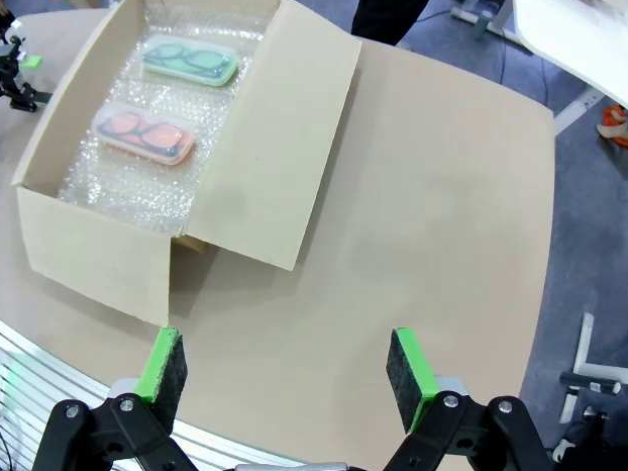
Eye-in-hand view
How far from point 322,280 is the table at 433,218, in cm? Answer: 16.5 centimeters
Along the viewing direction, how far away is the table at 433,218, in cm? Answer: 45.7 centimeters
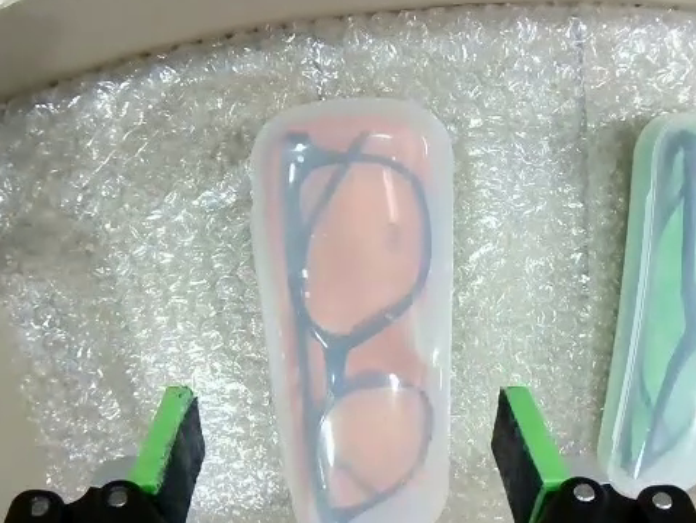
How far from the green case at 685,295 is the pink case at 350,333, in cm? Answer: 12.6 centimeters
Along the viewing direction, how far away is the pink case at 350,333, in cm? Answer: 18.8 centimeters
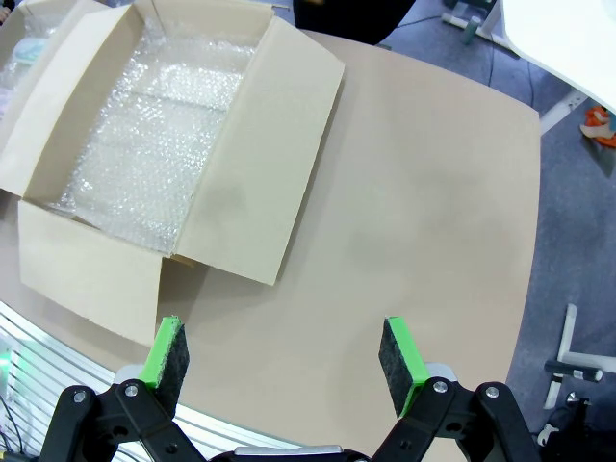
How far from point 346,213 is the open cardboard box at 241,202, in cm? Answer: 14.7 centimeters
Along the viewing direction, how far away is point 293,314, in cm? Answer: 43.2 centimeters
